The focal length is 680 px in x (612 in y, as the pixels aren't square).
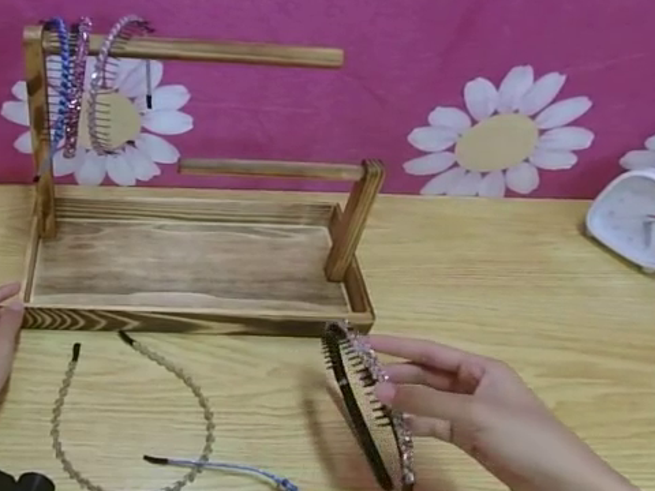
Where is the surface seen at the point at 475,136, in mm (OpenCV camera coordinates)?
(142, -122, 743)

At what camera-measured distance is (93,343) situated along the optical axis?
562mm

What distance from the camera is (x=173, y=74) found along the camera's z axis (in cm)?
60.9

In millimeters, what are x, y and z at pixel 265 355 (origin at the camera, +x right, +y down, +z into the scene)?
(-52, 102, 597)

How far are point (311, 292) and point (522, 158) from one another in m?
0.286

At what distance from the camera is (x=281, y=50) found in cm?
52.2

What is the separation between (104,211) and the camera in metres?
0.648

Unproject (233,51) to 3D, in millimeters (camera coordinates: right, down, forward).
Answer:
(-67, -163, 513)

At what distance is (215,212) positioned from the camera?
0.673 metres

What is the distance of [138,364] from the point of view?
1.841 ft

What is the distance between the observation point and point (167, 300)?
2.016ft

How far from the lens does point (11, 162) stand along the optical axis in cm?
64.7

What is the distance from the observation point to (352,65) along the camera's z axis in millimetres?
654
